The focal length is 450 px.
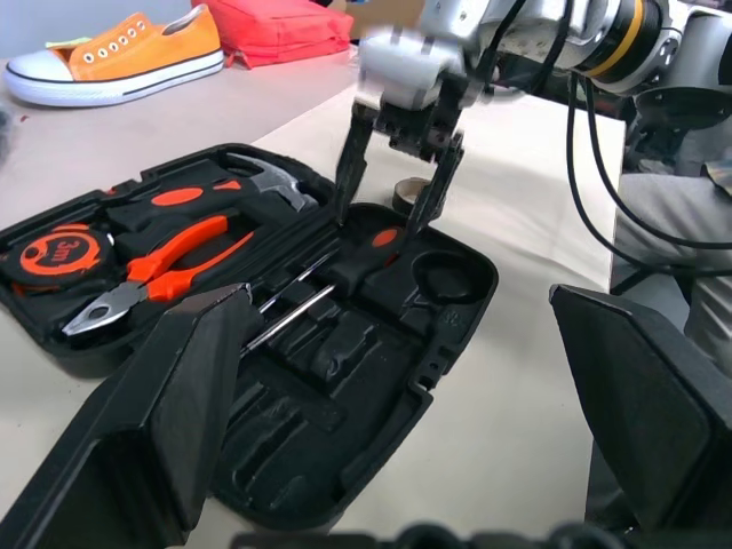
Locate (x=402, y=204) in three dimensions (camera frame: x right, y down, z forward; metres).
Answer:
(0.035, -0.066, 0.416)

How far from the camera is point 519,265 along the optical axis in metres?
0.386

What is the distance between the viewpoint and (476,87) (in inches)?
10.50

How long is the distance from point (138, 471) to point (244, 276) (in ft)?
0.781

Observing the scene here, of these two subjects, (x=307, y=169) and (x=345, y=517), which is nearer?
(x=345, y=517)

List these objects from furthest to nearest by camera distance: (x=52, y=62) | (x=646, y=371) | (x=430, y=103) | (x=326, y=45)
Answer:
(x=326, y=45) → (x=52, y=62) → (x=430, y=103) → (x=646, y=371)

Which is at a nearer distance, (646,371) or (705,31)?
(646,371)

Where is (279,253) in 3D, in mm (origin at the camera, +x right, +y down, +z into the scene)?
(-58, -16, 315)

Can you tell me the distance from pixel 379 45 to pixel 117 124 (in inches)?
14.76

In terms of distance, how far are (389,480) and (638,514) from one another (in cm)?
17.5

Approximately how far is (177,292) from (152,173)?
0.440 feet

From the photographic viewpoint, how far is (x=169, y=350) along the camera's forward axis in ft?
0.223

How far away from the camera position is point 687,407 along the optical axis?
0.061 m

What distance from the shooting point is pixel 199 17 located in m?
0.608

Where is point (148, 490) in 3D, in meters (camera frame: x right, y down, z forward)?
(-0.029, 0.029, 0.062)

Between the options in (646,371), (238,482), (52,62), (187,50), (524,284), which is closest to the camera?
(646,371)

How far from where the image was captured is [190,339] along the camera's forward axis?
0.070 meters

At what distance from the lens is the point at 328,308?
11.27 inches

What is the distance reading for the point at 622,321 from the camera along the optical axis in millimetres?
77

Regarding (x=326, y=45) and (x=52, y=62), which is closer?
(x=52, y=62)

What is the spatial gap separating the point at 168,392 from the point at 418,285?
0.263 m

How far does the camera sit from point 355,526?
0.690 ft

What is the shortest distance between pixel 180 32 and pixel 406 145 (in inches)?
18.12
